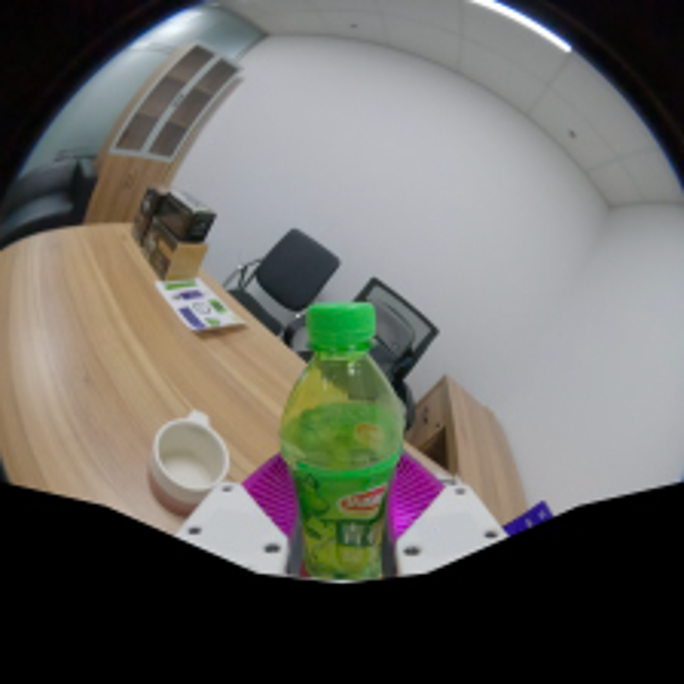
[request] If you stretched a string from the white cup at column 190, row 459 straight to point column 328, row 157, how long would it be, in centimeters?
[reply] 174.9 centimeters
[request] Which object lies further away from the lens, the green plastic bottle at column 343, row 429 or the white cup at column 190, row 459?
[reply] Farther: the white cup
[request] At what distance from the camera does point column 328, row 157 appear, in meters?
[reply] It's about 1.404 meters away.
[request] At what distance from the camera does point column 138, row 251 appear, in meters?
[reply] Estimated at 0.470 meters.
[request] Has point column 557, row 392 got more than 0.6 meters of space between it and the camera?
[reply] Yes.
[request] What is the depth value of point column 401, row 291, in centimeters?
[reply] Estimated at 150.1 centimeters.
